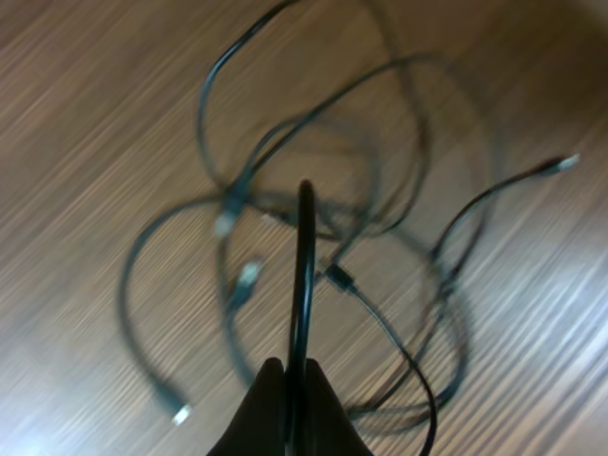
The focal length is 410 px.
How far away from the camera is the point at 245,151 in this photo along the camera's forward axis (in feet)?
1.015

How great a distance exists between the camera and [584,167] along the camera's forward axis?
33.1 cm

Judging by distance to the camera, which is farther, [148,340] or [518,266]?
[518,266]

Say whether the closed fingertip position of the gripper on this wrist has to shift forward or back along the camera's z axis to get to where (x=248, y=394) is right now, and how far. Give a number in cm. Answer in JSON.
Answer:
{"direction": "back", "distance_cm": 2.1}

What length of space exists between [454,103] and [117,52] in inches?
10.29

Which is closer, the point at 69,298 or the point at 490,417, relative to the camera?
the point at 69,298

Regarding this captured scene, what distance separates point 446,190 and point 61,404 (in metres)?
0.330

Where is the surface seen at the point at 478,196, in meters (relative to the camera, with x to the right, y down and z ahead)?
(0.135, -0.024, 0.323)

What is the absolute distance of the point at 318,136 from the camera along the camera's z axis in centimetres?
31.4

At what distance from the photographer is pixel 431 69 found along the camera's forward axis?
0.322 meters

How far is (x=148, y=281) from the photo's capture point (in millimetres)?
301

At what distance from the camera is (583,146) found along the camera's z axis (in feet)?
1.086

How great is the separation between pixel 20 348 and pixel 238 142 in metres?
0.221

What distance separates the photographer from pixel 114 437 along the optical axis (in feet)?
0.973

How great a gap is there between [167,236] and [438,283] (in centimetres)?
20.9

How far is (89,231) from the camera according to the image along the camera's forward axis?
0.981 feet

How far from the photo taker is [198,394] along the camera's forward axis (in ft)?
0.992

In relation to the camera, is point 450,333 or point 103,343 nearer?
point 103,343

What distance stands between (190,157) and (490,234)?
0.239m

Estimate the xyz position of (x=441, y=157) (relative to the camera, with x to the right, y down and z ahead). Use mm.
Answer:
(106, -55, 321)

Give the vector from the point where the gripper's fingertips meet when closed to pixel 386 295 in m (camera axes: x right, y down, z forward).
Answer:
(0.066, 0.017, 0.221)

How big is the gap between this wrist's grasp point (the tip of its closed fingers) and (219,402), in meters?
0.237

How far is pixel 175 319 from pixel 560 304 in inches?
11.75

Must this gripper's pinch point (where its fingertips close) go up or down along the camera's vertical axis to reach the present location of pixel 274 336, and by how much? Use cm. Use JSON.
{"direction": "down", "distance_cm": 4.7}

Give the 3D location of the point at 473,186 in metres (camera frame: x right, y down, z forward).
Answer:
(0.131, -0.032, 0.323)
